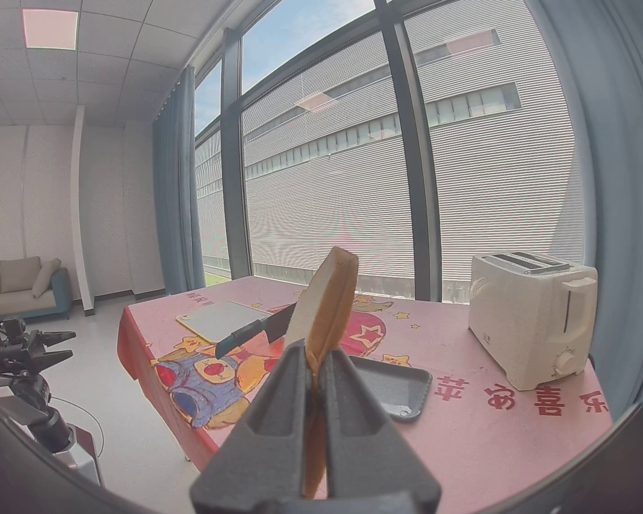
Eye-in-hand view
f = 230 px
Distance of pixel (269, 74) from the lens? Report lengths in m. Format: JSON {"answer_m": 1.315}
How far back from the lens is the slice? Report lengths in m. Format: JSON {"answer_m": 0.094}
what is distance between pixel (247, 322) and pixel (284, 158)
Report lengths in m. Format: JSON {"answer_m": 1.190}
